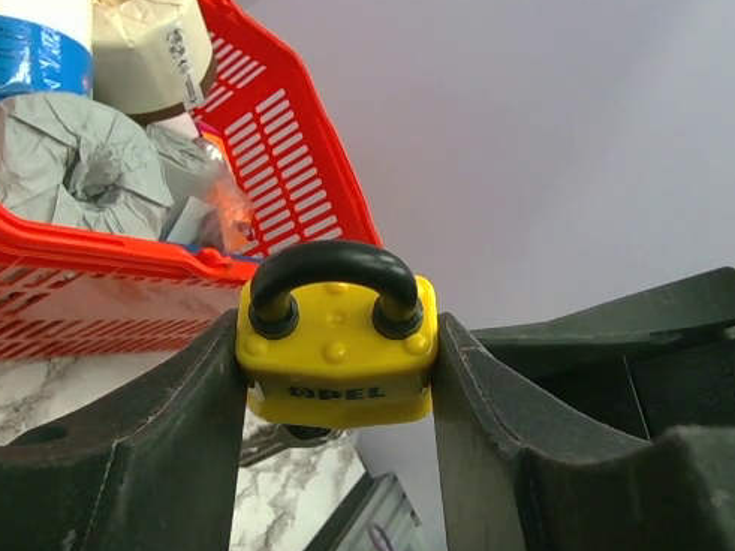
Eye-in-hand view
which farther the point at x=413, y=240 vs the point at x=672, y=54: the point at x=413, y=240
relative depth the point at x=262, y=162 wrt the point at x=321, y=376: 58 cm
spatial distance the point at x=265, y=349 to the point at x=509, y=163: 72 cm
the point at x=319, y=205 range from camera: 66 cm
